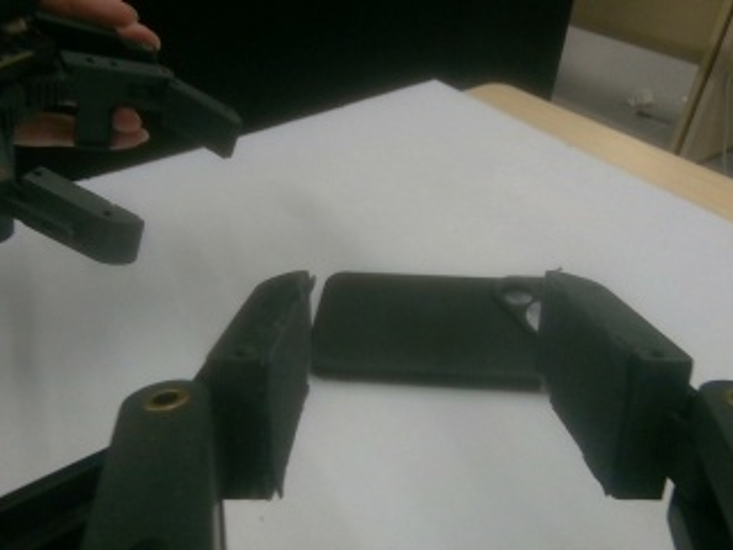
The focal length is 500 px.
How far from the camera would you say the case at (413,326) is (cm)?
27.4 centimeters
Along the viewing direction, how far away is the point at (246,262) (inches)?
13.4 inches
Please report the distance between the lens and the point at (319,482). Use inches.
8.6 inches
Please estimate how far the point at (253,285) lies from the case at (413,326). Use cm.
11.2 centimeters
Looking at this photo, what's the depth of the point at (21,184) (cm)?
17.4 centimeters
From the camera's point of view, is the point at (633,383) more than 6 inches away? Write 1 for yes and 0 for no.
0
